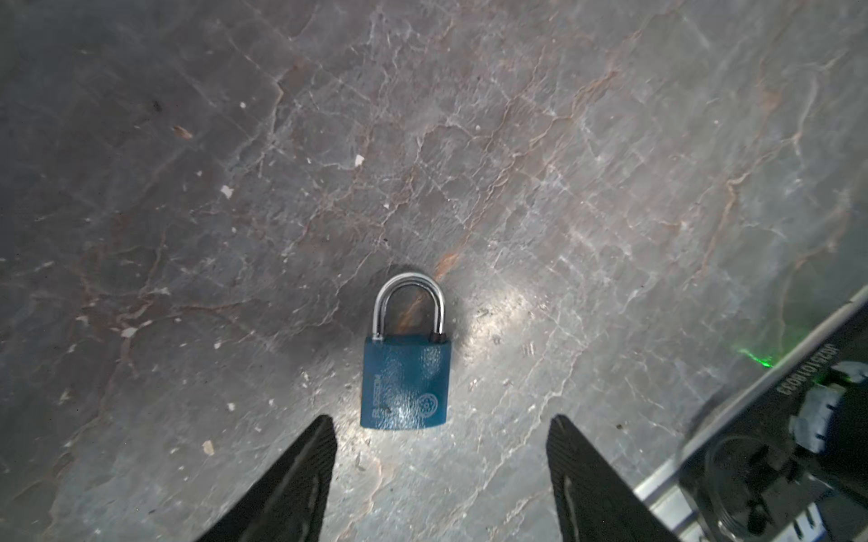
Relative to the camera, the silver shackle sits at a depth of 0.13 metres.
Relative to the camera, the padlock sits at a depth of 0.13 metres.
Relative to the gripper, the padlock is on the left.
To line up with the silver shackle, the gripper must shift left.
